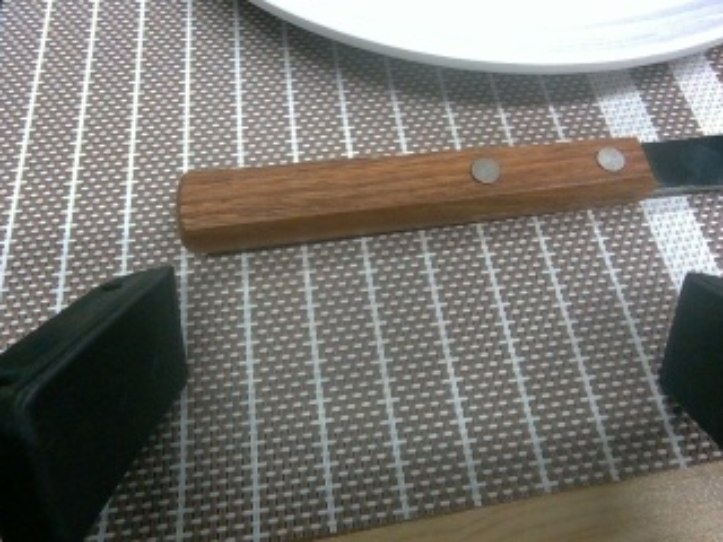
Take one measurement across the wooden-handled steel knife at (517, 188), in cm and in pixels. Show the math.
Physical size ≈ 1.4 cm
Endpoints: (514, 147), (519, 213)
Size in pixels = √((519 − 514)² + (213 − 147)²) = 66 px
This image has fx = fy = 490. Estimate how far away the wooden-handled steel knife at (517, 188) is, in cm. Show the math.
Depth = focal length × physical size / size in pixels = 490 × 1.4 / 66 = 10.4 cm
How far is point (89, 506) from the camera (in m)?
0.06
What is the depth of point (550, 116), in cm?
12.2
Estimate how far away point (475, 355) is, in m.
0.10
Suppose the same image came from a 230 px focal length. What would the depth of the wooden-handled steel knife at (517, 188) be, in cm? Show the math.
Depth = focal length × physical size / size in pixels = 230 × 1.4 / 66 = 4.9 cm
